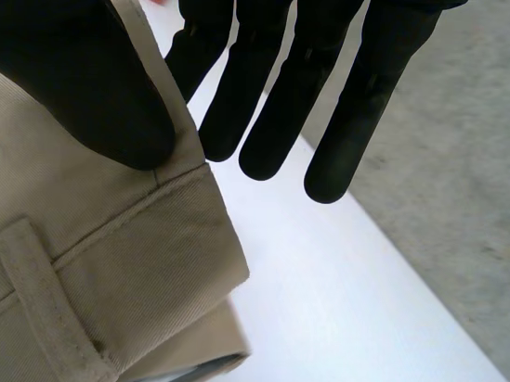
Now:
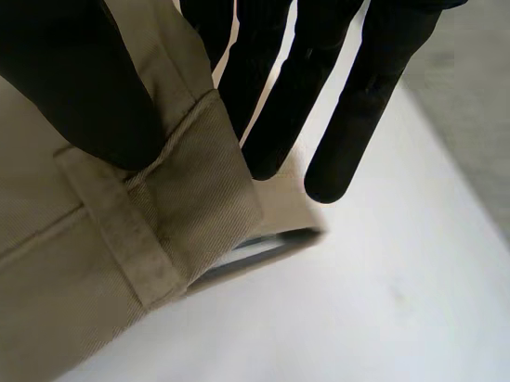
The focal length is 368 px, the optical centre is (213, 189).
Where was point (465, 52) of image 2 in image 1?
[394, 156]
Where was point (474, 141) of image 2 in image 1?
[419, 238]
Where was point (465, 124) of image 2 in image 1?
[408, 222]
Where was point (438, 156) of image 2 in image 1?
[387, 258]
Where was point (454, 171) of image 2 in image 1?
[406, 270]
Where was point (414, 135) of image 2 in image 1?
[361, 241]
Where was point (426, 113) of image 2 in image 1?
[370, 213]
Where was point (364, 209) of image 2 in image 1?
[315, 351]
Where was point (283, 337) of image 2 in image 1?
out of view
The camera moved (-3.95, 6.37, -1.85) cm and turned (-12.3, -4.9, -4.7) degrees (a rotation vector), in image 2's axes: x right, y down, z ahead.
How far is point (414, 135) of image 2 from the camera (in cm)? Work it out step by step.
In image 1: (361, 241)
Lens distortion: small
With the camera's turn undone = (361, 241) rotated by (12.3, 4.9, 4.7) degrees = (395, 176)
Shift in y = 176 − 135 = 41 px
Pixels from centre = 176 − 189 = -13 px
Depth = (focal length × move down − pixels from centre × move ahead) ÷ shift = (368 × 6.37 − (-13) × (-1.85)) ÷ 41 = (2344.16 − 24.05) ÷ 41 = 2320.11 ÷ 41 = 56.6 cm
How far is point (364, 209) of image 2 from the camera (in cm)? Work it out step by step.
In image 1: (315, 351)
Lens distortion: small
With the camera's turn undone = (315, 351) rotated by (12.3, 4.9, 4.7) degrees = (331, 275)
Shift in y = 275 − 209 = 66 px
Pixels from centre = 275 − 189 = 86 px
Depth = (focal length × move down − pixels from centre × move ahead) ÷ shift = (368 × 6.37 − 86 × (-1.85)) ÷ 66 = (2344.16 − (-159.1)) ÷ 66 = 2503.26 ÷ 66 = 37.9 cm
